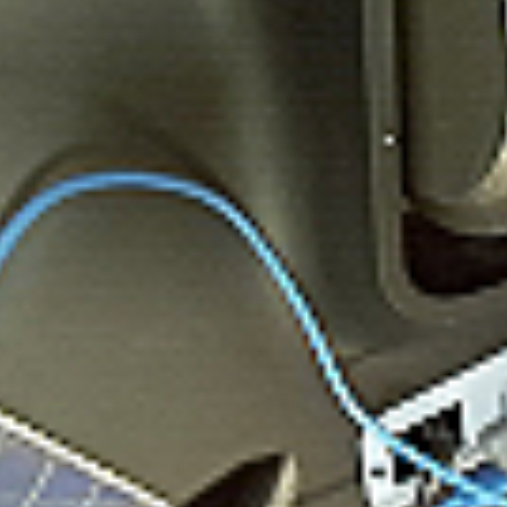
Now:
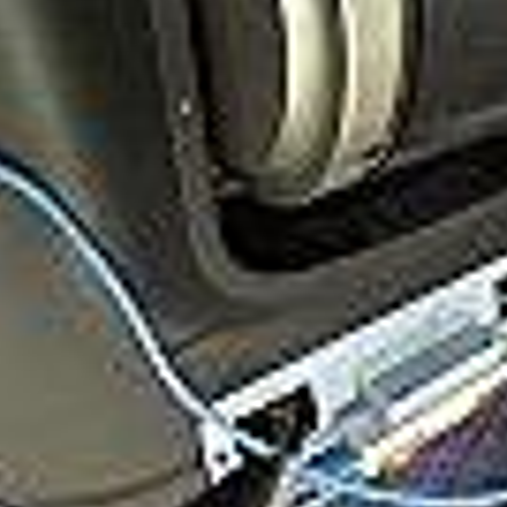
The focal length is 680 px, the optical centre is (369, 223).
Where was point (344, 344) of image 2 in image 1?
[488, 366]
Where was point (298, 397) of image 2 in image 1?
[452, 414]
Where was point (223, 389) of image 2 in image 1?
[383, 405]
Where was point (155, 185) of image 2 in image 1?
[347, 212]
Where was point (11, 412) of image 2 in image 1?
[205, 423]
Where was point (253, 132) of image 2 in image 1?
[453, 163]
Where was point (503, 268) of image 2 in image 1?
out of view
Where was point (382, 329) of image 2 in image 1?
out of view
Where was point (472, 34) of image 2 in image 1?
out of view
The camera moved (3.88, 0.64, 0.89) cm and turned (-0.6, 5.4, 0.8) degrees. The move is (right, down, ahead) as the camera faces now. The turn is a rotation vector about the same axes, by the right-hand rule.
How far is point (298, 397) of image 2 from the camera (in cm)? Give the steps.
Match in image 1: (452, 414)
Lens distortion: small
With the camera's turn undone = (452, 414) rotated by (0.6, -5.4, -0.8) degrees = (390, 404)
Parallax in x = 390 − 298 = 92 px
Pixels from centre = 390 − 369 = 21 px
Depth = (focal length × move right − pixels from centre × move ahead) ÷ parallax = (680 × 3.88 − 21 × 0.89) ÷ 92 = (2638.4 − 18.69) ÷ 92 = 2619.71 ÷ 92 = 28.5 cm
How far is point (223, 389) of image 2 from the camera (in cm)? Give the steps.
Match in image 1: (383, 405)
Lens distortion: small
With the camera's turn undone = (383, 405) rotated by (0.6, -5.4, -0.8) degrees = (321, 398)
Parallax in x = 321 − 223 = 98 px
Pixels from centre = 321 − 369 = -48 px
Depth = (focal length × move right − pixels from centre × move ahead) ÷ parallax = (680 × 3.88 − (-48) × 0.89) ÷ 98 = (2638.4 − (-42.72)) ÷ 98 = 2681.12 ÷ 98 = 27.4 cm
